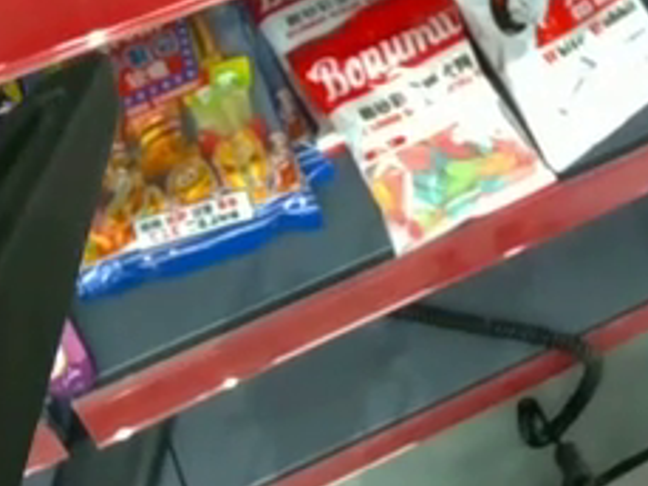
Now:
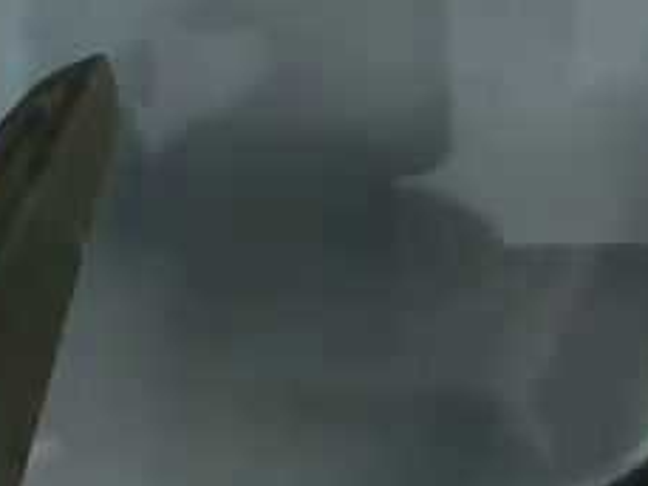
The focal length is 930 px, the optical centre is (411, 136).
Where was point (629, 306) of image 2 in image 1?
out of view
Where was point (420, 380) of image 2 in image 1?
out of view
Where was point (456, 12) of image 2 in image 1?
out of view
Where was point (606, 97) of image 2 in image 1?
out of view
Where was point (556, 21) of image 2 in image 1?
out of view
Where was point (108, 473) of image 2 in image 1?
out of view
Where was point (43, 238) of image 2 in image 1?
on the gripper
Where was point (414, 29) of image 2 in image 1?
out of view
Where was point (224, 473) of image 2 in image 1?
out of view
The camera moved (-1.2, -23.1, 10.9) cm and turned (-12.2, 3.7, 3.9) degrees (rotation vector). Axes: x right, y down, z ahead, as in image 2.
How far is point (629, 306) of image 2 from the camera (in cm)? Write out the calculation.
Same point in image 1: out of view, so can't triangulate
Depth ≈ 14.0 cm
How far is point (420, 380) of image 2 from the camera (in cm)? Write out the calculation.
Same point in image 1: out of view, so can't triangulate
Depth ≈ 13.6 cm
